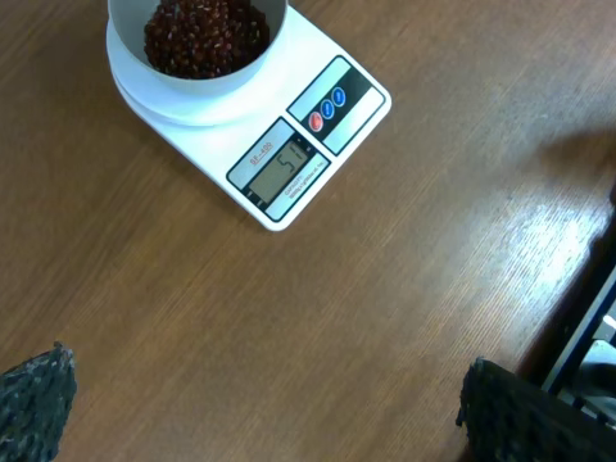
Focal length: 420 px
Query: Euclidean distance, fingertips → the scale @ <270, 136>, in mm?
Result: 260
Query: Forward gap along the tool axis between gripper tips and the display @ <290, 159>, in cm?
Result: 25.3
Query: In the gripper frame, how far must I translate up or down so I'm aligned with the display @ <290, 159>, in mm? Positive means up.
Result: -22
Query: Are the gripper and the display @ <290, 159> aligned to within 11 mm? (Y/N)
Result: N
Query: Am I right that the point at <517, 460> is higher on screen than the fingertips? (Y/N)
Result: N
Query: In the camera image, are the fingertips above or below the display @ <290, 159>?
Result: below
